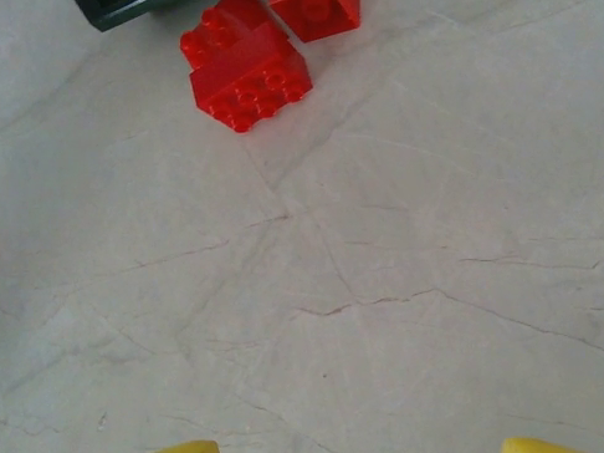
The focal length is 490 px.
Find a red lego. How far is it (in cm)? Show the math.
Location: (320, 8)
Edge pixels: (274, 11), (359, 11)
Apparent size = 359 - 274 = 85 px
True size ~ 3.9 cm
Distance from the camera = focal length * true size / apparent size = 490 * 3.9 / 85 = 22.5 cm
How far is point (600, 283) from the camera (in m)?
0.176
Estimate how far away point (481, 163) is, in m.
0.199
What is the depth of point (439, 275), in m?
0.201
